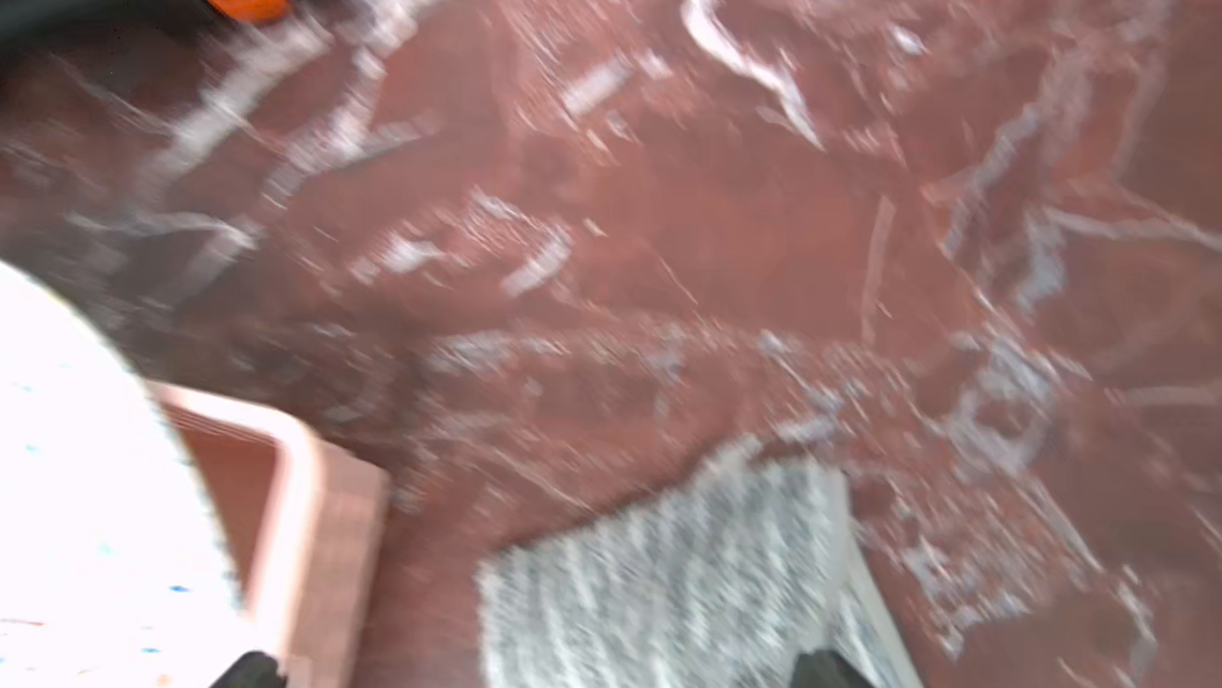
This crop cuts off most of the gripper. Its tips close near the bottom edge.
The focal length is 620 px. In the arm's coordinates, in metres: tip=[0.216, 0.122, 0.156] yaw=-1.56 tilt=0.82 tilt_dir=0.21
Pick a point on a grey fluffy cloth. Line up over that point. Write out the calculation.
Grey fluffy cloth: at (652, 622)
Going straight down, the gripper lands at: (612, 618)
Offset right in the picture ≈ 0.013 m
Offset up in the picture ≈ 0.000 m
Picture right, in the arm's axes = (cos(yaw), sin(yaw)) = (cos(-1.56), sin(-1.56)) = (0.011, -1.000)
Picture up, in the arm's axes = (-sin(yaw), cos(yaw)) = (1.000, 0.011)
Move = offset right × picture right + offset up × picture up = 0.013 × (0.011, -1.000) + 0.000 × (1.000, 0.011) = (0.000, -0.013) m
Goal = tip + move = (0.216, 0.122) + (0.000, -0.013) = (0.216, 0.109) m
Length of the move = √(0.000² + (-0.013)²) = 0.013 m
Lined up before the move (within 0.02 m)? 0.013 < 0.02, so yes
